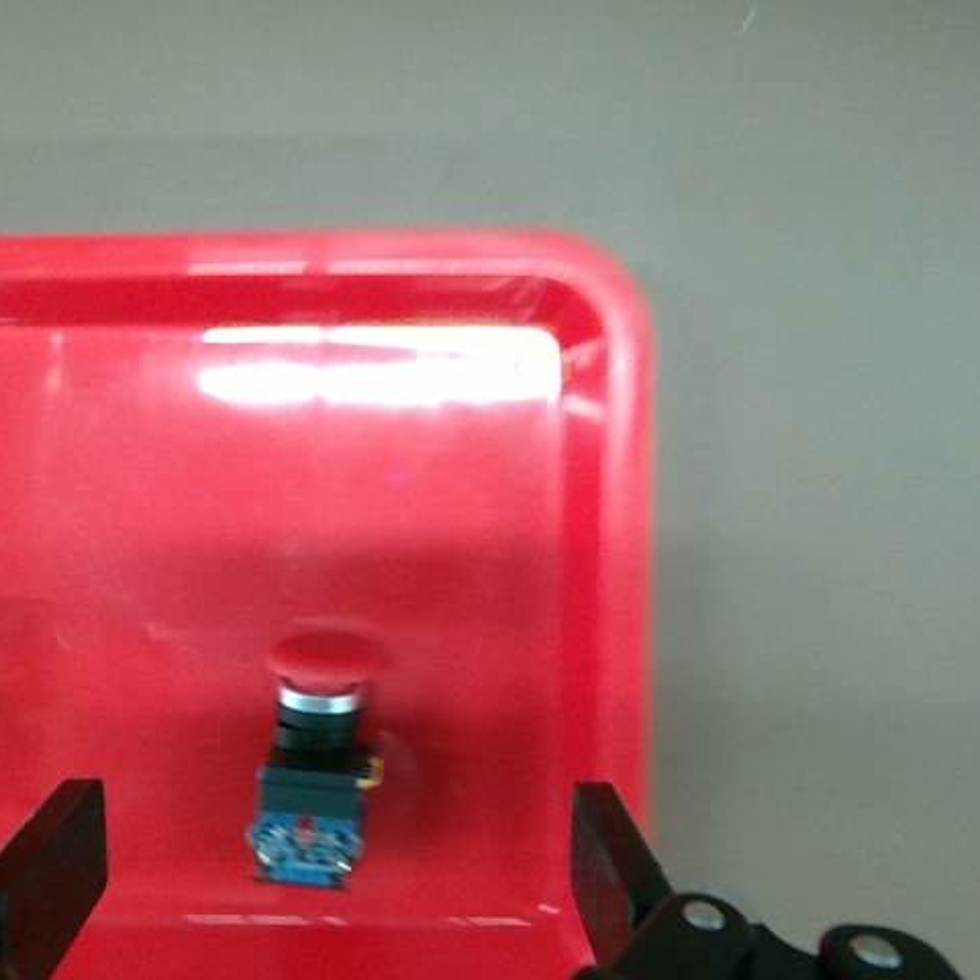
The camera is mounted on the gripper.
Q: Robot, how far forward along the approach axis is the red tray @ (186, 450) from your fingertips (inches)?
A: Along the tool axis, the red tray sits beyond the tool tip by 4.8 inches.
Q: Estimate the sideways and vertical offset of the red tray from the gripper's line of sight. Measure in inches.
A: Pointing the fingers straight at the red tray calls for a shift of 2.4 inches left and 2.7 inches up.
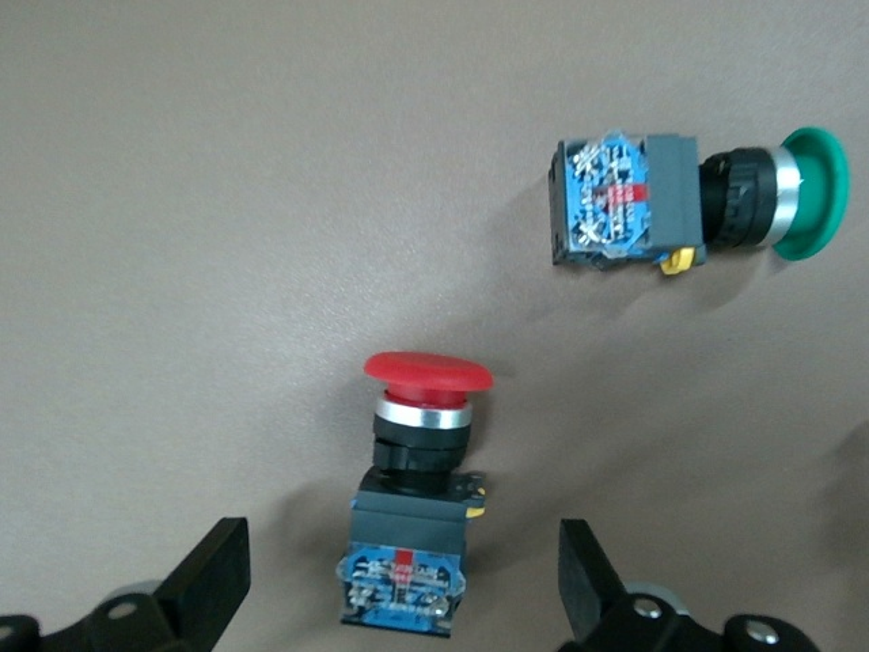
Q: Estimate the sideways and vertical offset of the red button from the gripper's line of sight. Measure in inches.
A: Pointing the fingers straight at the red button calls for a shift of 0.2 inches right and 2.0 inches up.
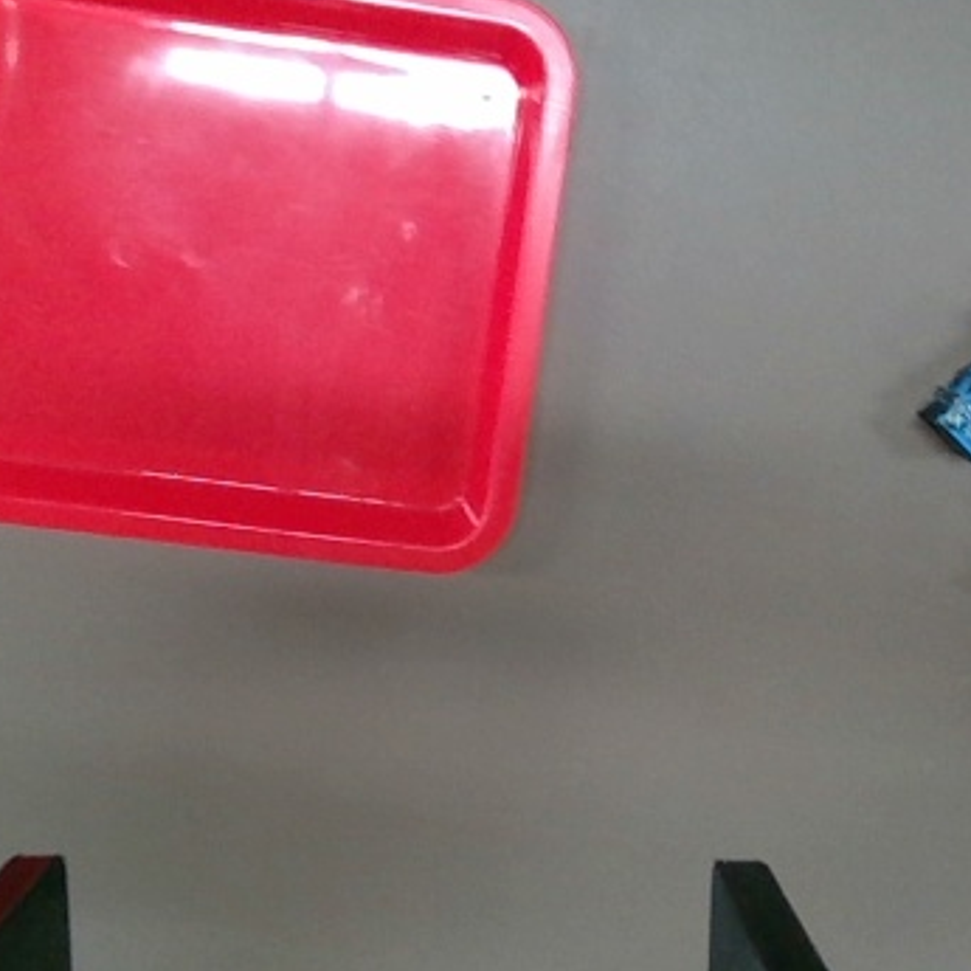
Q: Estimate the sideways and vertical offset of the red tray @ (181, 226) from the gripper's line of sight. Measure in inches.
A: Pointing the fingers straight at the red tray calls for a shift of 4.8 inches left and 5.8 inches up.
